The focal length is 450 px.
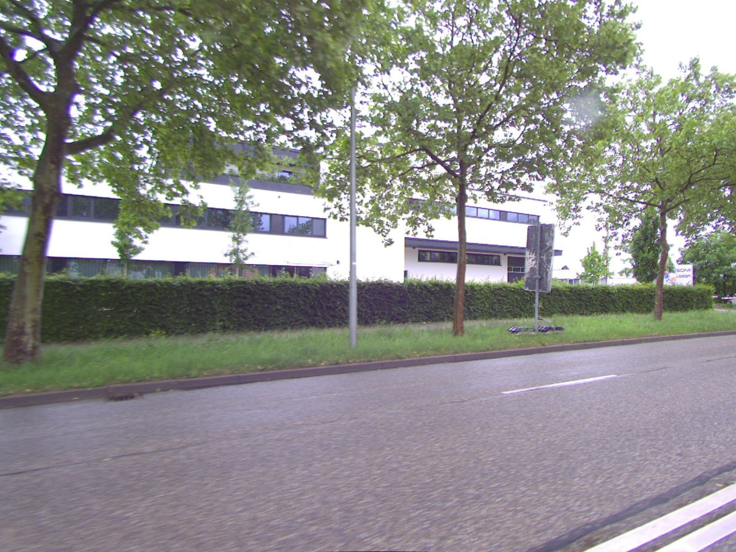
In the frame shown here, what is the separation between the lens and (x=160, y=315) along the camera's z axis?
1331 cm

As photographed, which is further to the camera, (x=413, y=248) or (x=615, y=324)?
(x=413, y=248)

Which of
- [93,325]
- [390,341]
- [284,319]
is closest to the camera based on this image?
[390,341]

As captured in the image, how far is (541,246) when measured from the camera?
45.5ft

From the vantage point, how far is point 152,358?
8.43 metres

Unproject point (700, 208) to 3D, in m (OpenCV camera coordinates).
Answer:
(18.26, -3.54, 24.40)

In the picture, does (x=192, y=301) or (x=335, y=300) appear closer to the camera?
(x=192, y=301)

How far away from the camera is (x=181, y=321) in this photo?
13512mm

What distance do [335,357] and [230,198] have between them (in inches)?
878

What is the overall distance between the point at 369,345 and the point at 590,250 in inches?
1808

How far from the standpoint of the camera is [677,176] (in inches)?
839

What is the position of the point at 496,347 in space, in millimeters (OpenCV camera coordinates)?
(3277, 1772, 11490)

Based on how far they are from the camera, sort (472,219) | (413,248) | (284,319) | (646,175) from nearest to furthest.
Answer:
(284,319), (646,175), (413,248), (472,219)

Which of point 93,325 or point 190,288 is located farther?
point 190,288

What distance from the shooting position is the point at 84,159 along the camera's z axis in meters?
13.2

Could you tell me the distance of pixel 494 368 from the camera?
8708 millimetres

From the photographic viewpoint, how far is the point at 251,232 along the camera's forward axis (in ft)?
97.5

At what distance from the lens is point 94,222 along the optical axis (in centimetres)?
2556

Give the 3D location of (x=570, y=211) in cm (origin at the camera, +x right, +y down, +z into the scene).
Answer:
(947, -289, 2098)

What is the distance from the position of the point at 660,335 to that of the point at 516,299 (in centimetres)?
634

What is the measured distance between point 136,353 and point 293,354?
10.2 ft

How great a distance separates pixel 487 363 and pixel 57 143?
9.00m

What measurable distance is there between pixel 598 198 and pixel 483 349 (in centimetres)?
1168
